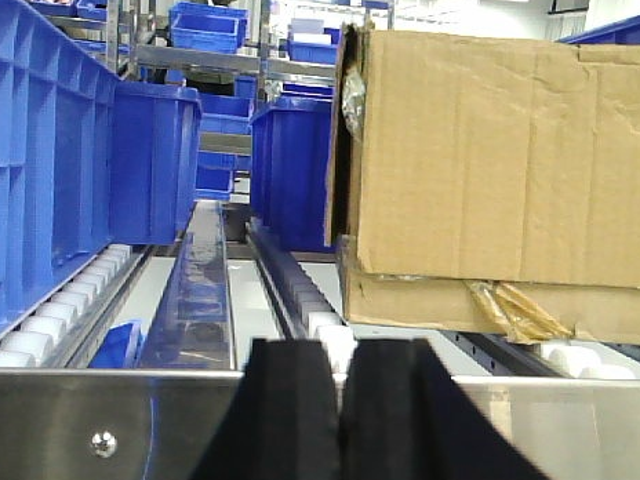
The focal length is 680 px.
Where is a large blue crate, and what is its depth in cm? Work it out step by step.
Position in the image: (156, 115)
Opposite edges: (148, 243), (159, 86)
Apparent size = √((159 - 148)² + (243 - 86)²) = 157 px
Real size ≈ 16.3 cm
Depth = focal length × real size / apparent size = 680 × 16.3 / 157 = 70.6 cm
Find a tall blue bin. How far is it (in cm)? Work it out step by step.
Position in the image: (291, 127)
Opposite edges: (290, 98), (291, 248)
Apparent size = √((291 - 290)² + (248 - 98)²) = 150 px
Real size ≈ 16.5 cm
Depth = focal length × real size / apparent size = 680 × 16.5 / 150 = 74.8 cm
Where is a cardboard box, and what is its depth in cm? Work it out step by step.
Position in the image: (602, 180)
Opposite edges: (551, 317), (565, 46)
Apparent size = √((565 - 551)² + (317 - 46)²) = 271 px
Real size ≈ 17.2 cm
Depth = focal length × real size / apparent size = 680 × 17.2 / 271 = 43.2 cm
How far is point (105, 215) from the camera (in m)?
0.638
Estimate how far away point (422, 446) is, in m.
0.087
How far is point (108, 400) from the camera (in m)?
0.241
